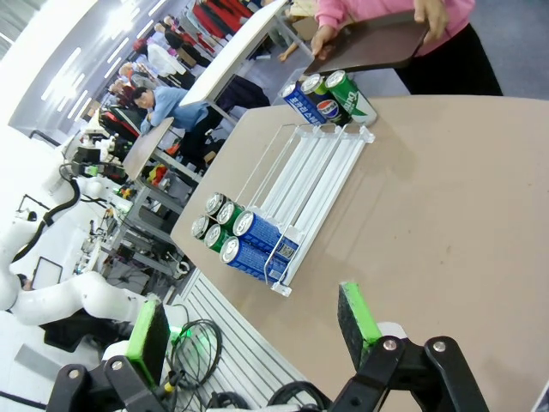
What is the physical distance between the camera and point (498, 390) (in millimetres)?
265

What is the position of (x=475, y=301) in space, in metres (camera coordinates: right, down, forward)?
(0.280, 0.117, 0.351)

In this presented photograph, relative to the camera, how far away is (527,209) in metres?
0.336

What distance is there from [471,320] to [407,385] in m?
0.350

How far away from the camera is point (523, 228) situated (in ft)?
1.092

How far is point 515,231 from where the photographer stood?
0.341 meters

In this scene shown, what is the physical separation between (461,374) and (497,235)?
39.2 cm

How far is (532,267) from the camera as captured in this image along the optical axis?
305mm

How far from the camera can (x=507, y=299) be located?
1.044 ft

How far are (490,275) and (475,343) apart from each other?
0.311 ft

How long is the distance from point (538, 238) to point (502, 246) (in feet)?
0.190

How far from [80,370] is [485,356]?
0.431 metres

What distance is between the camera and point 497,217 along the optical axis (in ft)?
1.219

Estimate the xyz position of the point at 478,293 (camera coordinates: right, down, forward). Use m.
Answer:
(0.285, 0.106, 0.353)

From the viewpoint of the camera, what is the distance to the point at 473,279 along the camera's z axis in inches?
14.48

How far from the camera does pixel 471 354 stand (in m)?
0.323

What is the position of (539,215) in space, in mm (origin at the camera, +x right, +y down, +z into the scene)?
(374, 0, 317)
